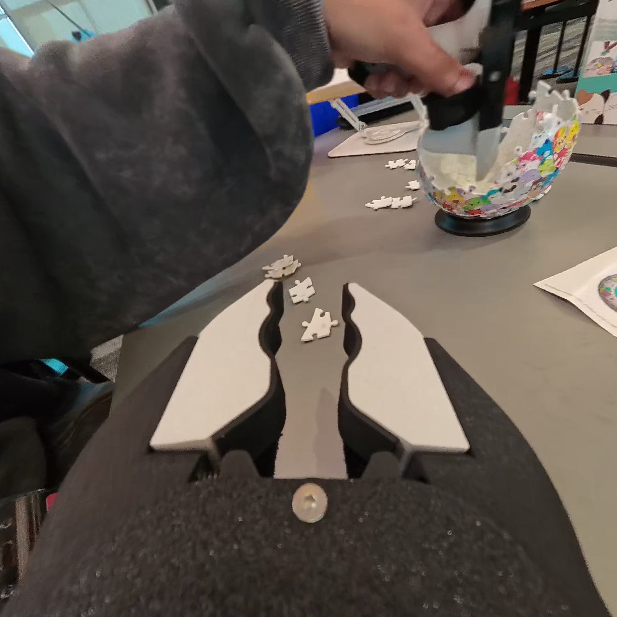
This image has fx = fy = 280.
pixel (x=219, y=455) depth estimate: 2.5 inches
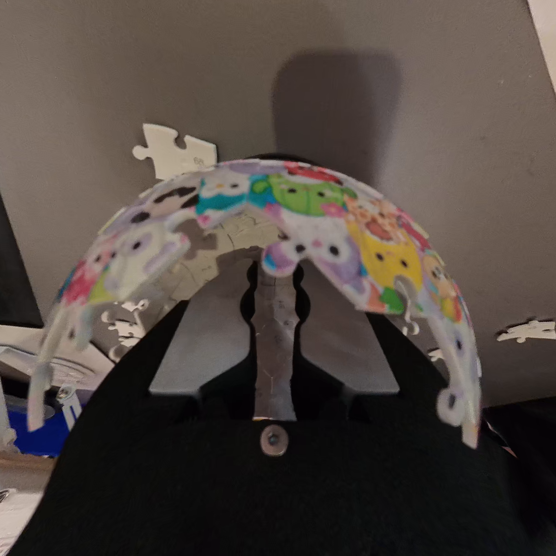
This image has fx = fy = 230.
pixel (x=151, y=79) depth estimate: 3.5 inches
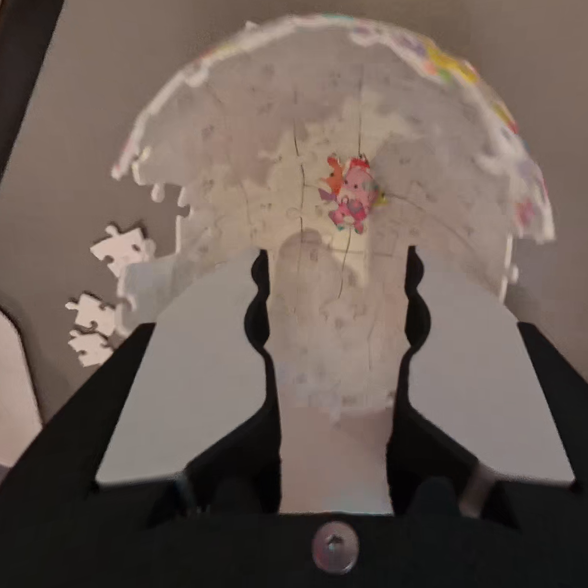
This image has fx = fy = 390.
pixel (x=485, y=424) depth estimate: 2.6 inches
